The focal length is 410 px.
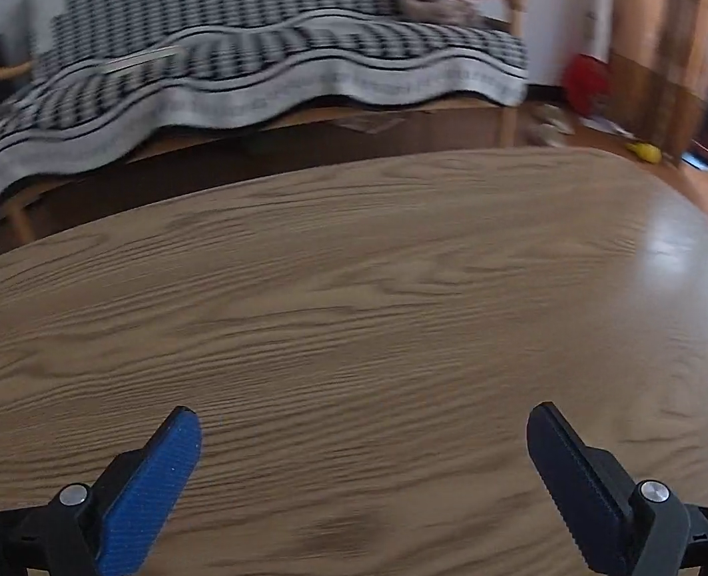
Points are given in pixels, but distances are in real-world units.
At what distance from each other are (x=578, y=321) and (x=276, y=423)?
0.784 feet

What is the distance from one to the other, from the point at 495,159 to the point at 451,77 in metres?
0.70

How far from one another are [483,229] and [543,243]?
61mm

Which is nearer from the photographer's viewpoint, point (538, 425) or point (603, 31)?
point (538, 425)

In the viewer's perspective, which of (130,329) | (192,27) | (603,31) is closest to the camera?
(130,329)

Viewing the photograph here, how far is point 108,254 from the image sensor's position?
1.189 ft

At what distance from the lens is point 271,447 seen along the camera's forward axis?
0.745 feet

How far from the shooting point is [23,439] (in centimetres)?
21.4

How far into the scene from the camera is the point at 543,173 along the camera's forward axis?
46.6 cm

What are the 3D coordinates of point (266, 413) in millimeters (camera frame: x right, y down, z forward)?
(-55, 78, 244)

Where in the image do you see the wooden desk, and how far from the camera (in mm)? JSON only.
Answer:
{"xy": [359, 289], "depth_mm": 321}

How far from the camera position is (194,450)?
10.5 centimetres

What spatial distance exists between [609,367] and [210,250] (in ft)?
1.15

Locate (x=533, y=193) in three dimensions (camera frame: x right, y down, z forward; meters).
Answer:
(0.204, -0.108, 0.427)

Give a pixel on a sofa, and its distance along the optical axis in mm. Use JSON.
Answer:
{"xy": [279, 55], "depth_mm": 911}

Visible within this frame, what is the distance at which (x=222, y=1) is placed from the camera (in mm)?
1139

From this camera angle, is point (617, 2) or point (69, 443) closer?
point (69, 443)

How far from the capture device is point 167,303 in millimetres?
313

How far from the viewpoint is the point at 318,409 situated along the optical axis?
0.24 m
